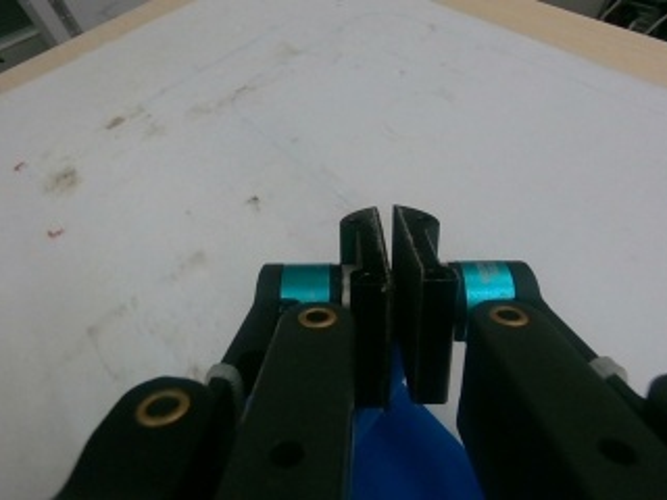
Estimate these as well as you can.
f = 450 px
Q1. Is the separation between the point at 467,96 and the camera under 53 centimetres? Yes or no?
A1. Yes

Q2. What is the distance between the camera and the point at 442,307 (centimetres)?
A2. Around 8.3 centimetres

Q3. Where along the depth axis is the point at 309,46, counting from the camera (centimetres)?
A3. Around 38.9 centimetres

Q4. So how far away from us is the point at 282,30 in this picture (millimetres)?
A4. Around 413 millimetres

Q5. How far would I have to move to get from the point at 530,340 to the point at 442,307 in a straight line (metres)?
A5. Around 0.019 metres

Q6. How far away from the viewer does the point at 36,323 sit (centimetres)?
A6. Around 26.0 centimetres

